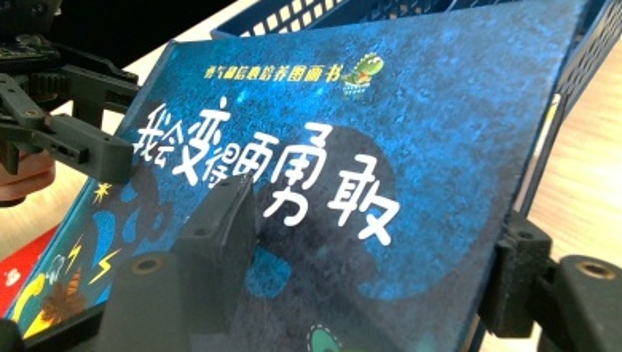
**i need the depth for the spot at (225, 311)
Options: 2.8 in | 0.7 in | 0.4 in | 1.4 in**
2.8 in

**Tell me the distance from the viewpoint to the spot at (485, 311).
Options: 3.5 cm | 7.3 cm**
7.3 cm

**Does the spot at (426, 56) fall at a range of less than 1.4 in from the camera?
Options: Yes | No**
No

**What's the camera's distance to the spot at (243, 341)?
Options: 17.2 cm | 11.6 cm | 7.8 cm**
7.8 cm

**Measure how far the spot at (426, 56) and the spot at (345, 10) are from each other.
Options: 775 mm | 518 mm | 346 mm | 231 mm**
231 mm

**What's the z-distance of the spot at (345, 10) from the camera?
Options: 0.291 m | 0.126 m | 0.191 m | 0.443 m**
0.291 m

